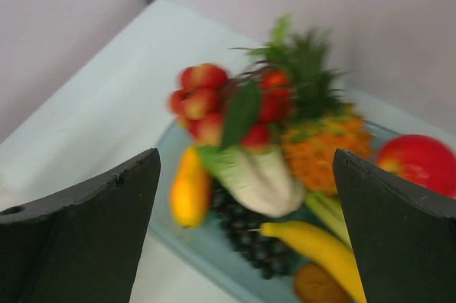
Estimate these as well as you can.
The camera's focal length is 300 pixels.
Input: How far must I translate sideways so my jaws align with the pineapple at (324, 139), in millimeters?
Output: Right by 80 millimeters.
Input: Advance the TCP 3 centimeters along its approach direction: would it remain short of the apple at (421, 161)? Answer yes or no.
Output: Yes.
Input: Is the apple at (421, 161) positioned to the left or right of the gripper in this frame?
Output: Right.
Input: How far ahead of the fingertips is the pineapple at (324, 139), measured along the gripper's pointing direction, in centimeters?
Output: Approx. 10 centimeters.
